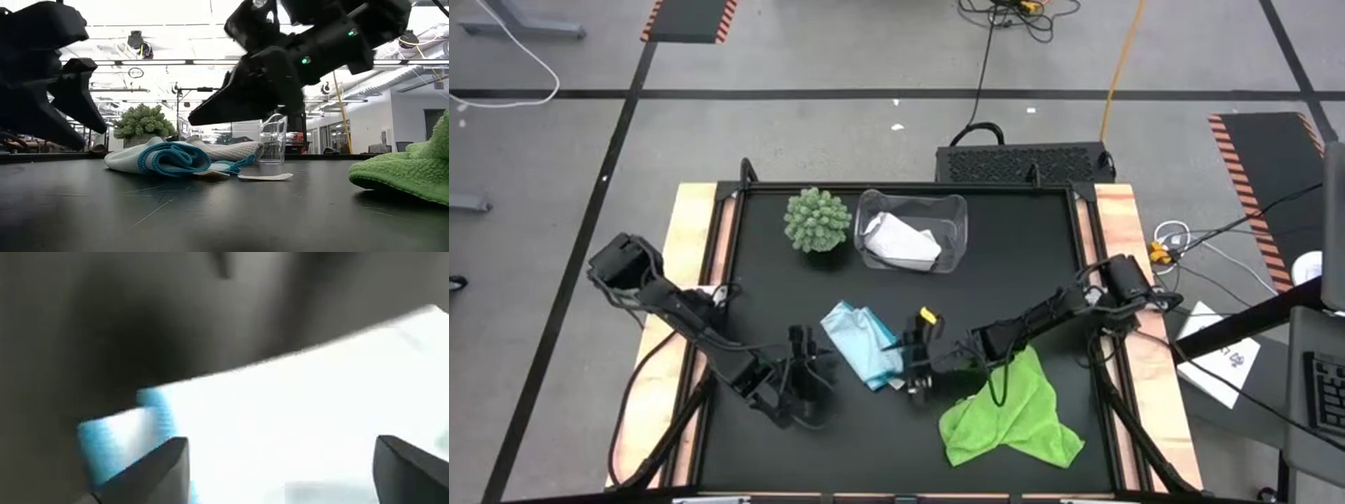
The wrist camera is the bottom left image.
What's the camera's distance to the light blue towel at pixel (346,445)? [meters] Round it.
0.17 meters.

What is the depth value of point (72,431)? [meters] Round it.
0.17 meters.

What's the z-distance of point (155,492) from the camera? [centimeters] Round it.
8 centimeters.

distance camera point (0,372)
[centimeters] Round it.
18 centimeters.

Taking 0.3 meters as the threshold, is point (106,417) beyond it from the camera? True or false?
False.

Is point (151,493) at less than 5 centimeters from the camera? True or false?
False.

